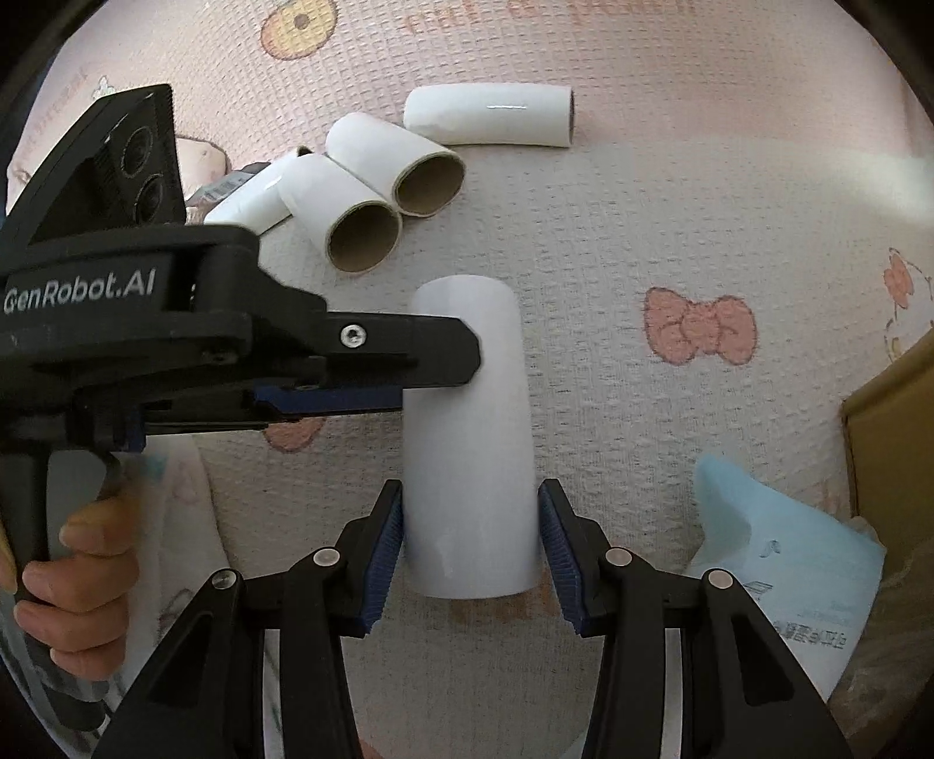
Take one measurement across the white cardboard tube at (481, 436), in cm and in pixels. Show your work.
Physical span ~ 4.1 cm
Opposite edges: (403, 439), (531, 435)
Apparent span = sqrt((531 - 403)**2 + (439 - 435)**2) = 128 px
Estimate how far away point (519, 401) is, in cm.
11.5
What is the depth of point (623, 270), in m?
0.157
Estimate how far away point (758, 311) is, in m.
0.135
